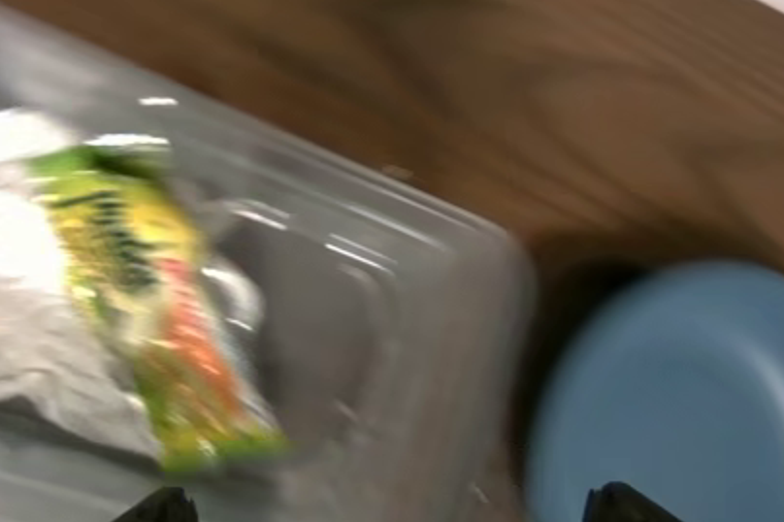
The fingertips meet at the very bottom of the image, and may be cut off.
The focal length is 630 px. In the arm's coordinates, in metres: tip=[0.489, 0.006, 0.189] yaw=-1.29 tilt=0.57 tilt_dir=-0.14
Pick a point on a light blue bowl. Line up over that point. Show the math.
Light blue bowl: pixel (720, 402)
Spot straight below the gripper: (274, 395)
Offset right in the image ≈ 0.236 m
Offset up in the image ≈ -0.008 m
Image right, in the arm's axes = (cos(yaw), sin(yaw)) = (cos(-1.29), sin(-1.29)) = (0.277, -0.961)
Image up, in the arm's axes = (-sin(yaw), cos(yaw)) = (0.961, 0.277)
Move = offset right × image right + offset up × image up = 0.236 × (0.277, -0.961) + (-0.008) × (0.961, 0.277) = (0.058, -0.229) m
Goal = tip + move = (0.489, 0.006) + (0.058, -0.229) = (0.547, -0.223) m
Length of the move = √(0.058² + (-0.229)²) = 0.236 m
Lined up to begin with (within 0.02 m)? 0.236 ≥ 0.02, so no
